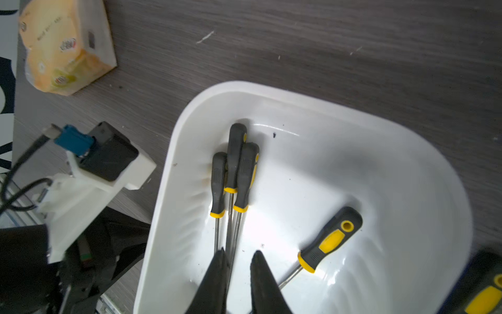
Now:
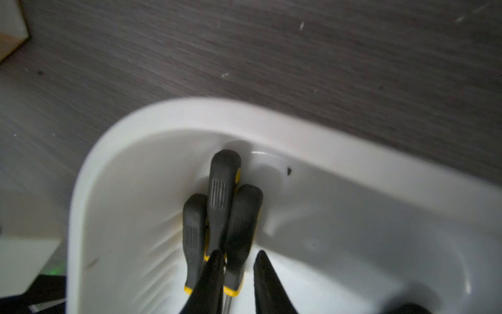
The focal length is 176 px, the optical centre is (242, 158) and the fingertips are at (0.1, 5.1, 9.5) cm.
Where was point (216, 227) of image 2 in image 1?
[231, 167]
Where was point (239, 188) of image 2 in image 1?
[245, 144]
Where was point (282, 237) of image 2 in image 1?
[271, 177]
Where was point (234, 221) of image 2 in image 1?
[243, 161]
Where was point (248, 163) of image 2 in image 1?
[250, 131]
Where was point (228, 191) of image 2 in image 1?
[239, 146]
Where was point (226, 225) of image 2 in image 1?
[237, 166]
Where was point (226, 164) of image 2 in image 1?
[238, 128]
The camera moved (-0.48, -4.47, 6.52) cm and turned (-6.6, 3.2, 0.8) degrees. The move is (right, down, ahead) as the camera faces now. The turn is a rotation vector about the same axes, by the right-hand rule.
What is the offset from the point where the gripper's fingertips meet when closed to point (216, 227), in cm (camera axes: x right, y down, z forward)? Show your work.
Same point in image 1: (231, 167)
Lens distortion: small
Corrected for the turn = (231, 167) rotated by (6.6, -3.2, -0.8) degrees = (221, 147)
Shift in y = 147 - 227 = -80 px
Pixels from centre = 147 - 158 = -11 px
Depth = (focal length × move down - pixels from centre × move ahead) / shift = (176 × (-4.47) - (-11) × 6.52) / (-80) = (-786.72 - (-71.72)) / (-80) = -715 / (-80) = 8.9 cm
Right of the camera ≈ -1.3 cm
Down from the camera ≈ 3.3 cm
Offset = (right, down, depth) - fingertips = (-1.3, 3.3, 8.9) - (0.1, 5.1, 9.5) = (-1.4, -1.8, -0.6) cm
Between the fingers? no
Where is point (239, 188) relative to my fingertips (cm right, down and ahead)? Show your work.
Same point in image 1: (245, 144)
Lens distortion: small
Corrected for the turn = (245, 144) rotated by (6.6, -3.2, -0.8) degrees = (235, 123)
Shift in y = 123 - 188 = -65 px
Pixels from centre = 123 - 158 = -35 px
Depth = (focal length × move down - pixels from centre × move ahead) / shift = (176 × (-4.47) - (-35) × 6.52) / (-65) = (-786.72 - (-228.2)) / (-65) = -558.52 / (-65) = 8.6 cm
Right of the camera = (x - centre x) × depth / focal length = (239 - 242) × 8.6 / 176 = -0.1 cm
Down from the camera = (y - centre y) × depth / focal length = (188 - 158) × 8.6 / 176 = 1.5 cm
Offset = (right, down, depth) - fingertips = (-0.1, 1.5, 8.6) - (0.1, 5.1, 9.5) = (-0.2, -3.6, -0.9) cm
Between the fingers? no
